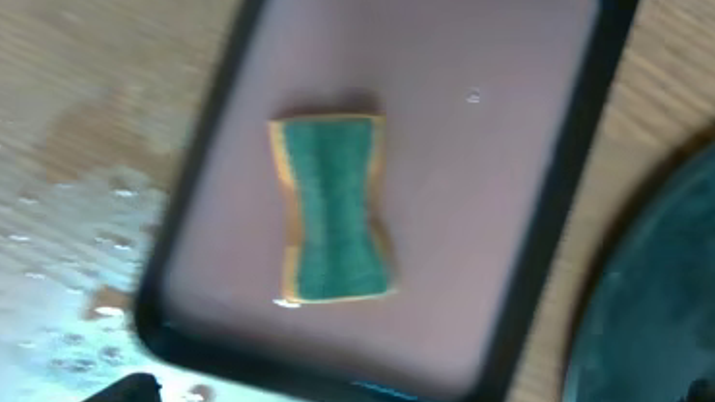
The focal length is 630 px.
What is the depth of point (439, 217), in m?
0.344
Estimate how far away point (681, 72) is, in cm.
37.9
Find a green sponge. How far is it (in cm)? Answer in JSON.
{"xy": [325, 145], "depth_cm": 30.5}
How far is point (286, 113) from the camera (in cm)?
32.6
